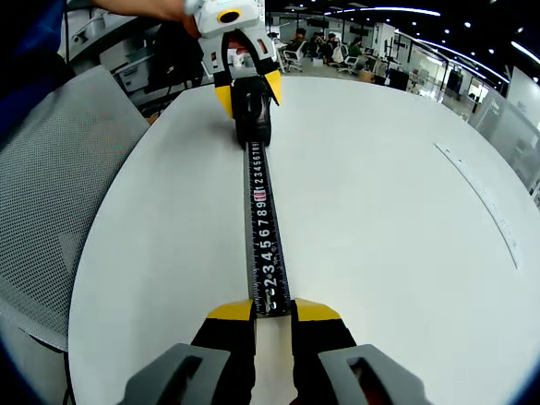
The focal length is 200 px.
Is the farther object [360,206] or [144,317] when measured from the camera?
[360,206]

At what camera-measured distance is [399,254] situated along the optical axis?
0.469 ft

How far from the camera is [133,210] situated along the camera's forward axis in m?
0.186

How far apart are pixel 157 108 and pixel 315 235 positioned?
3.870ft

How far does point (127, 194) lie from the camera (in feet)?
0.672

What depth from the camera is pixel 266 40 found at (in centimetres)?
19.7

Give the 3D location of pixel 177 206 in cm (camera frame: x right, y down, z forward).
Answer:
(-9.6, 0.3, 18.8)

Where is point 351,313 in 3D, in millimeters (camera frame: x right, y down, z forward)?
(58, 79, 116)

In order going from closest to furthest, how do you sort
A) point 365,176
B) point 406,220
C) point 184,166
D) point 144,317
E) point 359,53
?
point 144,317 < point 406,220 < point 365,176 < point 184,166 < point 359,53

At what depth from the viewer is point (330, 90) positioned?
0.448 m

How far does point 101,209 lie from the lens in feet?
0.618

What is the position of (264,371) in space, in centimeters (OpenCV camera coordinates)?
(-0.3, 10.8, 9.1)

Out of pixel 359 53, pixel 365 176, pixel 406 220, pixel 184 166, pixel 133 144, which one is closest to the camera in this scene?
pixel 406 220

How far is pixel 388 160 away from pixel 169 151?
1.040ft

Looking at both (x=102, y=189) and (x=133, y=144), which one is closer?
(x=102, y=189)

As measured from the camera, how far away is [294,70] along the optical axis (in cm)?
375.5

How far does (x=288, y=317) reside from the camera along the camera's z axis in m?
0.114

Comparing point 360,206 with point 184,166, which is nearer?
point 360,206

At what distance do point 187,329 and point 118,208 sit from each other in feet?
0.562

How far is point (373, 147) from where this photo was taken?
0.255 metres

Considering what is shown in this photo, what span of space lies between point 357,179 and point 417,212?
0.081 metres

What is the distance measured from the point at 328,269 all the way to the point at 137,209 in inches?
8.11

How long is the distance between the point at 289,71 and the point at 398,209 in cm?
458.1
